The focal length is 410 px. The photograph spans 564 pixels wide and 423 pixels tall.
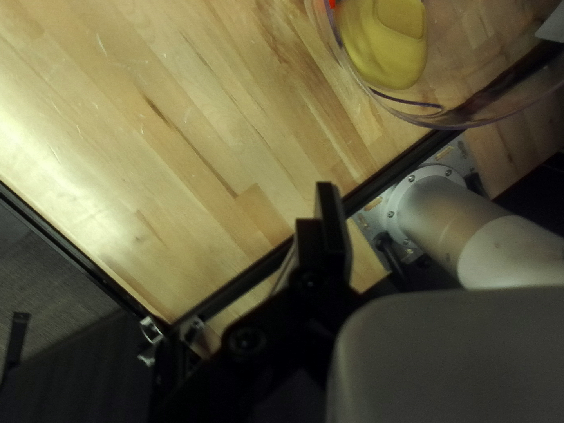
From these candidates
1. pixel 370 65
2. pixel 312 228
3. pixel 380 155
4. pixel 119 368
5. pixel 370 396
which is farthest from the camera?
pixel 119 368

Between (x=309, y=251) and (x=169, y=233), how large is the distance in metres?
0.432

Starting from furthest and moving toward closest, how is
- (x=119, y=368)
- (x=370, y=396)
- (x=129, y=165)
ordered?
(x=119, y=368) → (x=129, y=165) → (x=370, y=396)

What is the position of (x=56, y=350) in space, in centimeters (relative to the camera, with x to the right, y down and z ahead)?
(-80.7, 49.7, 148.1)

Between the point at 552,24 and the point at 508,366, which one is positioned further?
the point at 552,24

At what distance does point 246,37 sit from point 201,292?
0.330 metres

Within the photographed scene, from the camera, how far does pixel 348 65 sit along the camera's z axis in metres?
0.318

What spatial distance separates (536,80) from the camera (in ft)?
1.121

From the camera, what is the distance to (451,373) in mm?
65

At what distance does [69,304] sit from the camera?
4.981 feet

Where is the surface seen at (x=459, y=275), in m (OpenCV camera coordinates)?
(0.195, 0.070, 0.461)

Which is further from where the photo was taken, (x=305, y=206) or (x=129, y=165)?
(x=305, y=206)

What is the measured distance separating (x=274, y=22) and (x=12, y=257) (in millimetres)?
1366

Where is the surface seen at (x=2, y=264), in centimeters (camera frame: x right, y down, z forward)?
(-95.2, 18.0, 140.8)

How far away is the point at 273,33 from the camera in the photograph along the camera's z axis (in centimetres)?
46.1

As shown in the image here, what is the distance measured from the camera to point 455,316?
7.4 cm

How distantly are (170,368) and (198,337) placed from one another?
0.328 ft

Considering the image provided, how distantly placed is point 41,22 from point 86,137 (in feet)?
0.385

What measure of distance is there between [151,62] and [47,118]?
0.409ft

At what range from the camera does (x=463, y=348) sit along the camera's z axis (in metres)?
0.068

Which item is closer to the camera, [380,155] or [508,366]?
[508,366]

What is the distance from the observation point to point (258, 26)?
455mm

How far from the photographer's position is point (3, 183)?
45.3 cm
